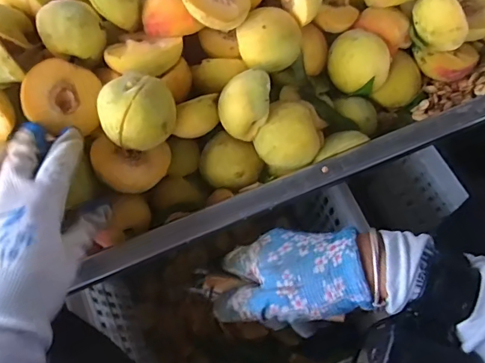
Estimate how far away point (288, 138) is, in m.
0.384
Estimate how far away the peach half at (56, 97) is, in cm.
39.3
